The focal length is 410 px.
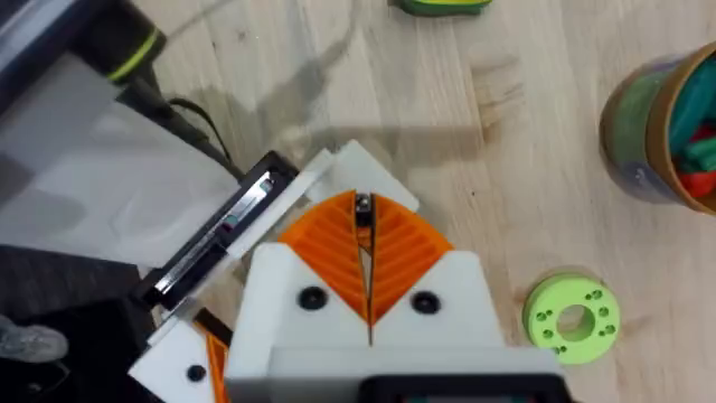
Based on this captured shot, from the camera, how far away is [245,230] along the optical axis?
7.96 inches

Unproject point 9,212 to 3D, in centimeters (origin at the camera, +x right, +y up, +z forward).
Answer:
(-10.4, -0.5, 12.0)

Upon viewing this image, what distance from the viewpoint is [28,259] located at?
1.34 m

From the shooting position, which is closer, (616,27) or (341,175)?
(341,175)

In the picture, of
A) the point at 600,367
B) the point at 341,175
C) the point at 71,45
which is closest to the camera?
the point at 71,45

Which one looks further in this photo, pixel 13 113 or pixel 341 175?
pixel 341 175

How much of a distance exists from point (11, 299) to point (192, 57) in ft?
4.92

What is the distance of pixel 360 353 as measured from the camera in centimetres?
10.9

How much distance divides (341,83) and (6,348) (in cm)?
154.8

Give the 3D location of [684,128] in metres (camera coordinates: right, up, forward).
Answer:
(0.247, 0.052, 0.314)

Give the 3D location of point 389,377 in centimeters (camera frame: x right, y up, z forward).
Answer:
(0.7, -4.5, 10.2)

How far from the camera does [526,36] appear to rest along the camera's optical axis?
0.38m

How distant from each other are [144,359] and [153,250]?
0.08 metres

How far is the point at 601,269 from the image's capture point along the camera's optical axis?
411 millimetres

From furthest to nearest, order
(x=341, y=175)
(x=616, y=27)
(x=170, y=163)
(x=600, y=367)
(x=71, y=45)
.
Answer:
(x=600, y=367) → (x=616, y=27) → (x=341, y=175) → (x=170, y=163) → (x=71, y=45)

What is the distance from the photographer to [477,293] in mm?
136

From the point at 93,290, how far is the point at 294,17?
54.30 inches

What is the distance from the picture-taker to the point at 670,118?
1.038ft

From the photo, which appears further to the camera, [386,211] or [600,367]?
[600,367]

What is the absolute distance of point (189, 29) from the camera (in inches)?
14.79

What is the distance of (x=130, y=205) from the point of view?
0.15 m

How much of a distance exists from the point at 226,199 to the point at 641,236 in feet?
1.33

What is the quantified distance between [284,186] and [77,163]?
0.09 metres
